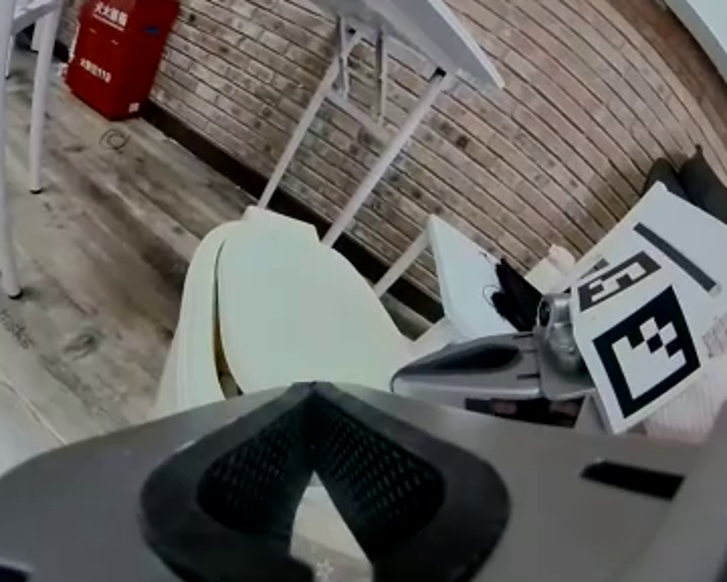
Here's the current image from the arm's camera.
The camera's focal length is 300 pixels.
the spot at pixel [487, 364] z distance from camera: 25 cm.
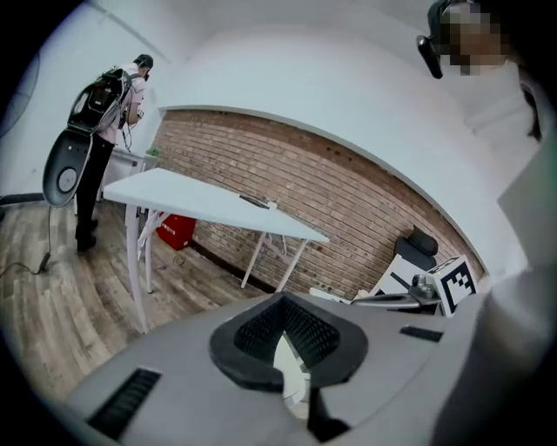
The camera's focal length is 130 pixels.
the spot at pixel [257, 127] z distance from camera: 102 cm.
